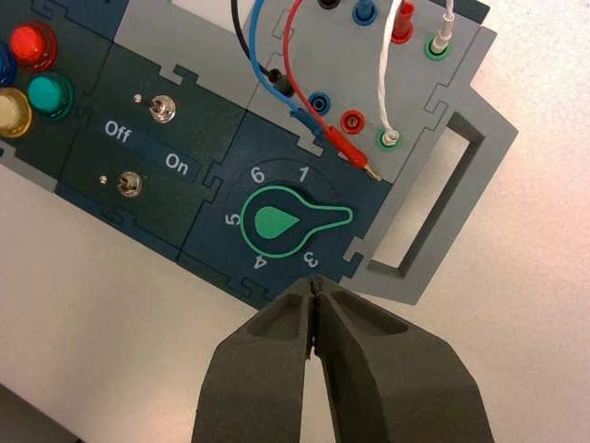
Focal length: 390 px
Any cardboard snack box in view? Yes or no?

no

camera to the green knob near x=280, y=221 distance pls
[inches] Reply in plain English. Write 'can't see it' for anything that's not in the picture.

That's 8.6 in.

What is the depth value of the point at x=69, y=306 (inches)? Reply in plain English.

Roughly 14.2 in.

